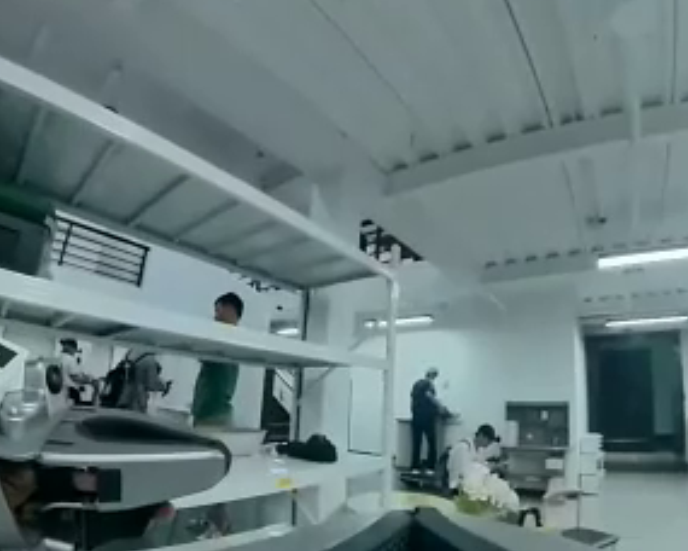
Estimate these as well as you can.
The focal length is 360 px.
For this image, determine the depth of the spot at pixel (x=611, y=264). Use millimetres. Depth: 2545 mm.
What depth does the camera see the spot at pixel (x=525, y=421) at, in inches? The spot at pixel (x=525, y=421) sits about 163.8 in away.
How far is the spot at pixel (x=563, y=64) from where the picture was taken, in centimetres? That's 155.0 cm.
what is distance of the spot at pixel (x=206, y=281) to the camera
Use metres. About 7.306 m.
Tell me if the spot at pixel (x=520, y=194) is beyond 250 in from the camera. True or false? false
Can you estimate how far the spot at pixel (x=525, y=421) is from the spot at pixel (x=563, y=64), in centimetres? The distance is about 420.6 cm.
